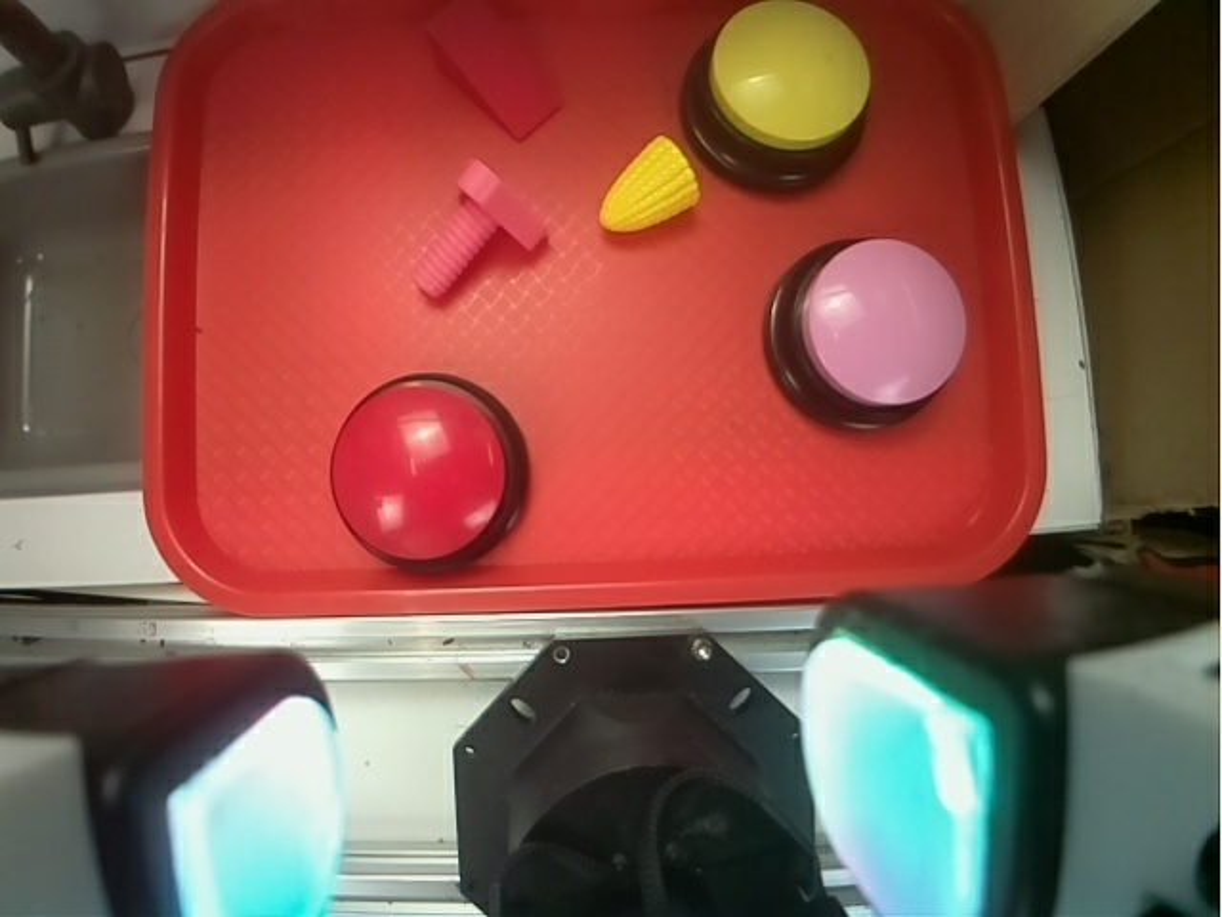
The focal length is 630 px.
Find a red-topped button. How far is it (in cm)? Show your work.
Location: (424, 472)
Edges: (429, 375), (429, 572)
Size in the image = 572 − 375 = 197 px
Actual size ≈ 8.4 cm
Distance = focal length × actual size / size in the image = 630 × 8.4 / 197 = 26.9 cm
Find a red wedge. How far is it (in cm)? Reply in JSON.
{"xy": [491, 65], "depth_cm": 28.6}
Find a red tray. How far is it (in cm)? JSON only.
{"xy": [629, 461], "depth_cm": 28.9}
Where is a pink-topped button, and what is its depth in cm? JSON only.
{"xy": [873, 327], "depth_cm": 26.1}
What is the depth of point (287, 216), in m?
0.289
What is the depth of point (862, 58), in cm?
27.0
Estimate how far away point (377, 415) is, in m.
0.254
